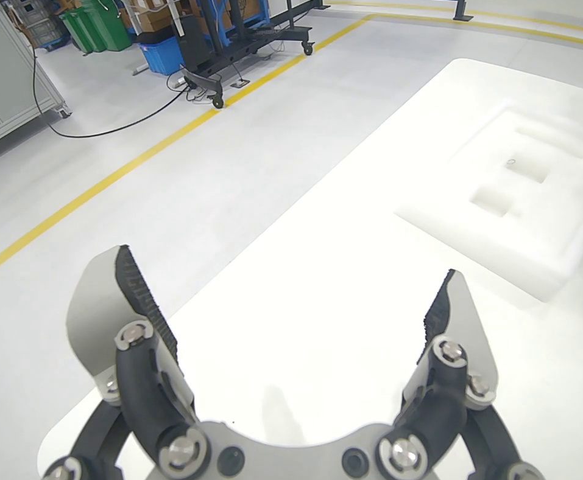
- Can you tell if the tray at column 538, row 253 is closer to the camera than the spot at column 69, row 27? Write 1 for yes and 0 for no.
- 1
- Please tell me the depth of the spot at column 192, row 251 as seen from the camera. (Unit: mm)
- Around 1238 mm.
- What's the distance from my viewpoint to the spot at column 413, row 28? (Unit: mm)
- Close to 2587 mm.
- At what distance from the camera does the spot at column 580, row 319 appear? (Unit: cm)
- About 28 cm.
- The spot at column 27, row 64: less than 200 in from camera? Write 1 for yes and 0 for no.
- 1
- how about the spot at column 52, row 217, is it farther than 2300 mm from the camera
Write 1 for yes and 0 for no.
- 0
